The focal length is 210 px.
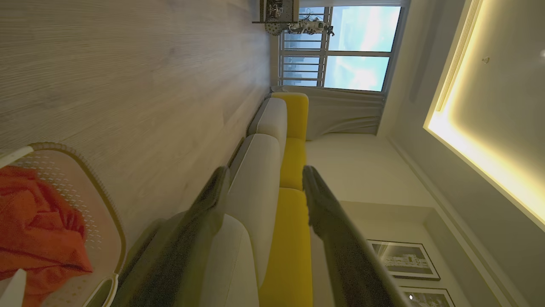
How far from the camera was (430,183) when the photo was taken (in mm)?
2794

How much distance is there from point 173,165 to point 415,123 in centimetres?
380.0

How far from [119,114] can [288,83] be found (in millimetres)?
3673

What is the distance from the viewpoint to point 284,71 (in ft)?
12.740

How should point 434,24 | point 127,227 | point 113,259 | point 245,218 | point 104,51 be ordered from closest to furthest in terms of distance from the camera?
point 113,259, point 104,51, point 127,227, point 245,218, point 434,24

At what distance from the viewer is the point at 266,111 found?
240.6 centimetres

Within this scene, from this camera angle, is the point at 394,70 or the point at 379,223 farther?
the point at 394,70

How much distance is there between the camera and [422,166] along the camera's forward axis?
310.3cm

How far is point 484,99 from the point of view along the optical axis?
7.775 ft

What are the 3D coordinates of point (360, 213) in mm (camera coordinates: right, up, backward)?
(1110, -832, -2540)

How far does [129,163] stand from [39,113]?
264 millimetres

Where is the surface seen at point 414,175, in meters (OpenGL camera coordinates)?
(2.108, -0.424, -2.975)

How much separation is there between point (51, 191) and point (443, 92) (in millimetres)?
3915

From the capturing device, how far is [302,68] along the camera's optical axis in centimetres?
384.0

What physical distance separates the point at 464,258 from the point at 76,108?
3.042 meters

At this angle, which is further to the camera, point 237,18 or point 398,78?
point 398,78

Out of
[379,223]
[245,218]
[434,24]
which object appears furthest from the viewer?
[434,24]

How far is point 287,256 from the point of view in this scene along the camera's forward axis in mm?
1482

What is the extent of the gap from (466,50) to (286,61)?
2.631 metres

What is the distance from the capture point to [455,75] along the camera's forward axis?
277.8 centimetres

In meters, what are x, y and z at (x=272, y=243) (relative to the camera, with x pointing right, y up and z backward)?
(0.017, -0.735, -1.568)

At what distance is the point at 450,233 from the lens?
2.157 metres
